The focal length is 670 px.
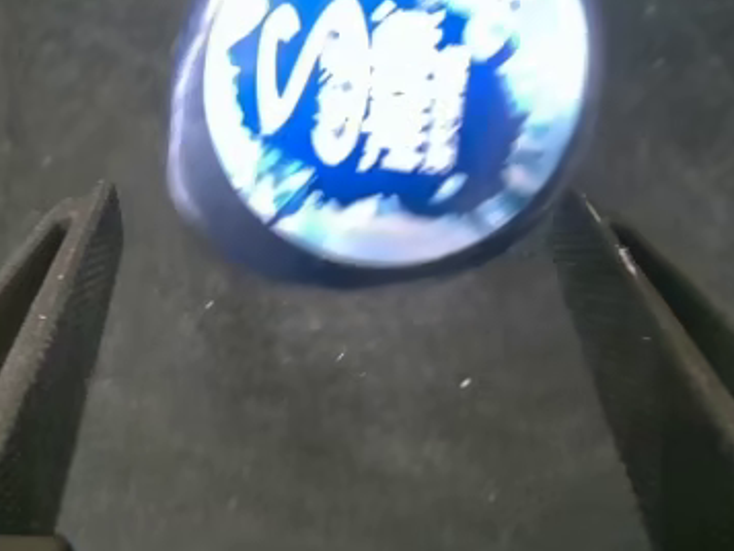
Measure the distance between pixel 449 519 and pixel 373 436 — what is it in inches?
1.53

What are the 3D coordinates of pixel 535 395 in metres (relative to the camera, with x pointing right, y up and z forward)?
(0.045, -0.032, 0.188)

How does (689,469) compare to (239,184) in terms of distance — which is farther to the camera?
(689,469)

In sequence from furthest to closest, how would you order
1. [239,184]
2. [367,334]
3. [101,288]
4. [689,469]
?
[367,334]
[101,288]
[689,469]
[239,184]

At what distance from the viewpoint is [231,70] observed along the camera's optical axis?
70 mm

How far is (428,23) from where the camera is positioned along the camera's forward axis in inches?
2.76

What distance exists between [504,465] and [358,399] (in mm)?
48

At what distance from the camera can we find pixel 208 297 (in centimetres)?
16.6

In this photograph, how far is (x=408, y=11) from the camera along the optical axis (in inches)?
2.74

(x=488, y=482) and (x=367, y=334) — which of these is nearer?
(x=367, y=334)

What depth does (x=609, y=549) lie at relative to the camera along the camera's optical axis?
21.6 cm

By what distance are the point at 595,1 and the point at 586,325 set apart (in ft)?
0.23

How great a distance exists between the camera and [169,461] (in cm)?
19.1

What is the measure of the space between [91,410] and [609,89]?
0.15 meters

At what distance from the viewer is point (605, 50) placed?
0.15 meters

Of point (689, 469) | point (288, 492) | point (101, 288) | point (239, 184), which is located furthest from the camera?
point (288, 492)

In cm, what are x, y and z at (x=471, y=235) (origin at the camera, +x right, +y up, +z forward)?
(1.2, 0.5, 7.8)

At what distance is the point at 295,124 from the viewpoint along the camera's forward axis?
7.2 centimetres

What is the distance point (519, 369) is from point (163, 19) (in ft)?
0.41

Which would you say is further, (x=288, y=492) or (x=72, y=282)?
(x=288, y=492)

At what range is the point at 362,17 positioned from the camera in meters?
0.07

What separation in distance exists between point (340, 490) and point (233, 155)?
14.8 centimetres

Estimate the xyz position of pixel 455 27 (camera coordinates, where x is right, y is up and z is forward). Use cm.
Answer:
(0.9, 2.6, 7.1)
